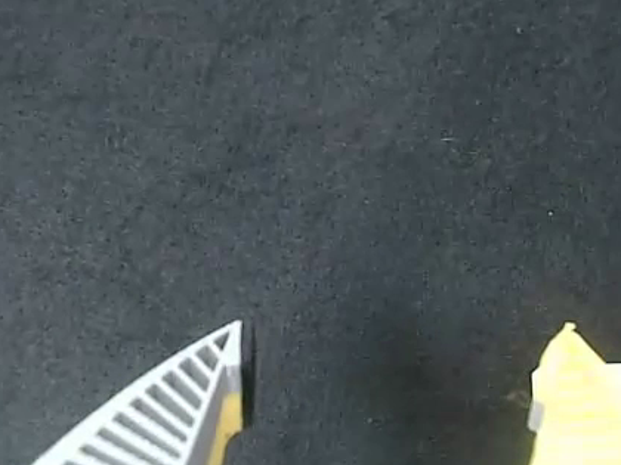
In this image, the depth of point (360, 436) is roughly 165 mm.
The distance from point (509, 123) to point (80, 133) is 110 mm.
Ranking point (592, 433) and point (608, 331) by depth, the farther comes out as point (608, 331).
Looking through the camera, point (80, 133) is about 174 mm away.
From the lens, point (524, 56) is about 173 mm away.
